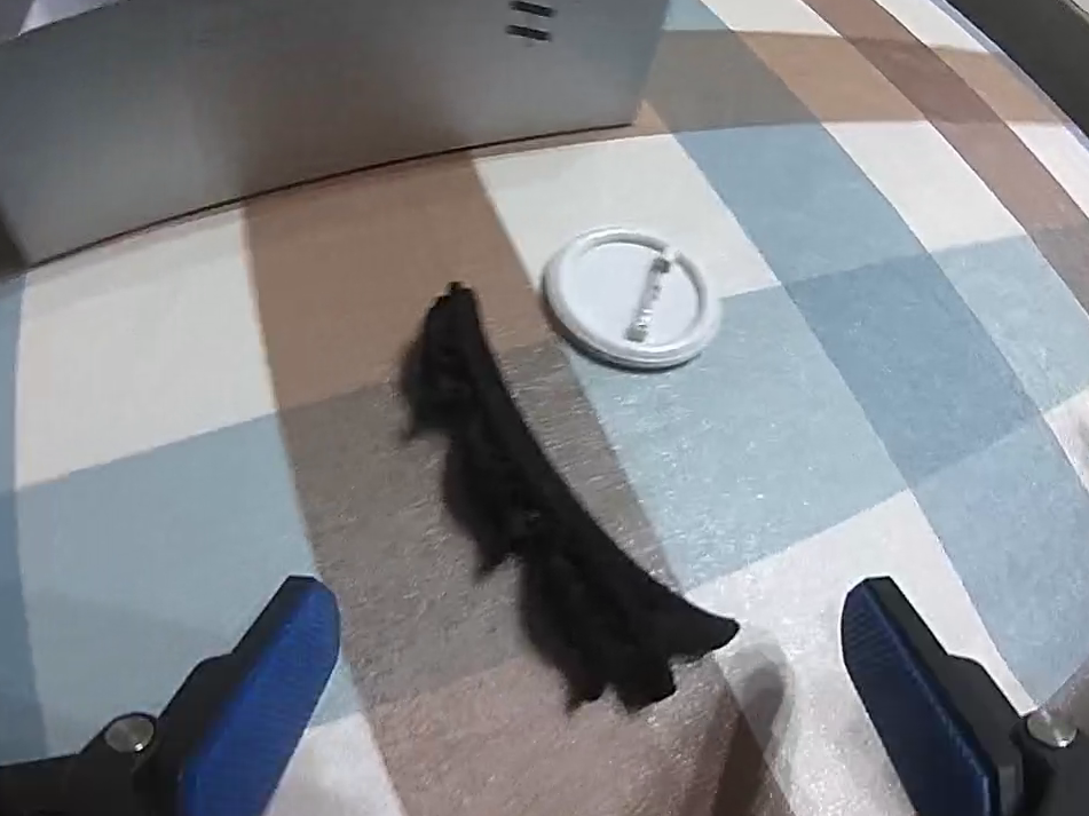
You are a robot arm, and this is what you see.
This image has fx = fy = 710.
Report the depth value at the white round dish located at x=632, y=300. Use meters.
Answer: 0.163 meters from the camera.
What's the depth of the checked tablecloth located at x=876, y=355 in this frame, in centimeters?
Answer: It's 17.5 centimeters away.
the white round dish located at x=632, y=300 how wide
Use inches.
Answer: That'd be about 1.7 inches.
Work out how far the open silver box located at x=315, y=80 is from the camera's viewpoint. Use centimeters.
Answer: Looks like 14.3 centimeters.
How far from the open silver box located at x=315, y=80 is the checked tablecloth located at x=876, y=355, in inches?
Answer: Roughly 6.1 inches.
